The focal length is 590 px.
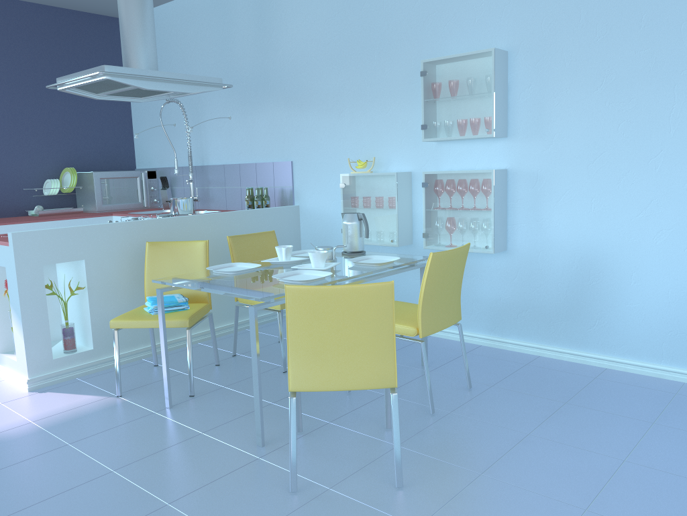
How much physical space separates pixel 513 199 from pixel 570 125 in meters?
0.48

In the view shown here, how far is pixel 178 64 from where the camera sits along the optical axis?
5076mm

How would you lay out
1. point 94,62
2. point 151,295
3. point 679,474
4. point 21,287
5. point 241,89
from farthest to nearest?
point 94,62 > point 241,89 > point 151,295 > point 21,287 > point 679,474

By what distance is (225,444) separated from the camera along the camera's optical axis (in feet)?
7.66

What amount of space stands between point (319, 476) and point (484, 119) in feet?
6.60

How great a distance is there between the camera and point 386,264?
2.85 m

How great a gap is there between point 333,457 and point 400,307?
2.98 ft

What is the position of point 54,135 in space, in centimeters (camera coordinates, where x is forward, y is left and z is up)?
(514, 249, 106)

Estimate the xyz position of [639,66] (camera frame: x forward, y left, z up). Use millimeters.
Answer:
(2774, -1378, 893)

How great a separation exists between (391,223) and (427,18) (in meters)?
1.21

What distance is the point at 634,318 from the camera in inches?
116

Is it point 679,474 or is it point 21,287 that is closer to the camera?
point 679,474

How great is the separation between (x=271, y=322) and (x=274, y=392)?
1340 millimetres

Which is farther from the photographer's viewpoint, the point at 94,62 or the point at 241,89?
the point at 94,62

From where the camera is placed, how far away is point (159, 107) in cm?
535

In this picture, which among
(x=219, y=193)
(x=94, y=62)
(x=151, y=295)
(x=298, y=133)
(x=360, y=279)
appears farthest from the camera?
(x=94, y=62)

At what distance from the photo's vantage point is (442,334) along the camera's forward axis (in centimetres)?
367

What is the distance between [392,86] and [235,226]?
53.0 inches

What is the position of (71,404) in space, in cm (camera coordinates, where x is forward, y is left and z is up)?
(281, 128, -69)

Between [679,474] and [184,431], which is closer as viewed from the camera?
[679,474]

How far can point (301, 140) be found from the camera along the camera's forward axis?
4.25 meters

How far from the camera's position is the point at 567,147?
9.96 ft

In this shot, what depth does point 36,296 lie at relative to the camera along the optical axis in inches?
118
